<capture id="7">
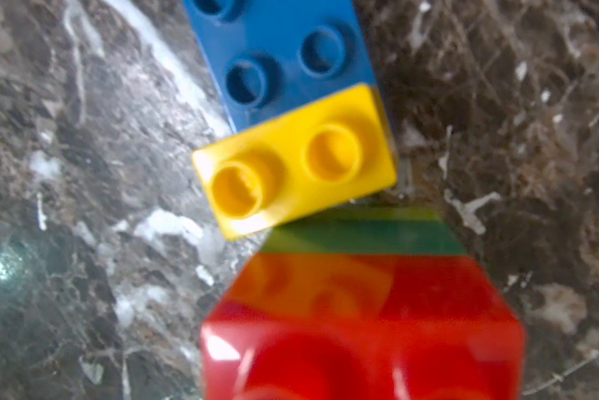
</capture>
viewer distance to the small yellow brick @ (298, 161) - 0.075 meters.
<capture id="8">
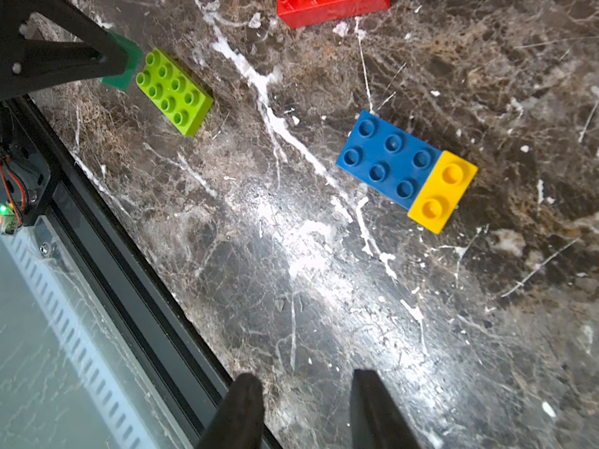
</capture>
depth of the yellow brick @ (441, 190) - 0.148 meters.
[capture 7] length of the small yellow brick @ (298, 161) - 0.034 meters.
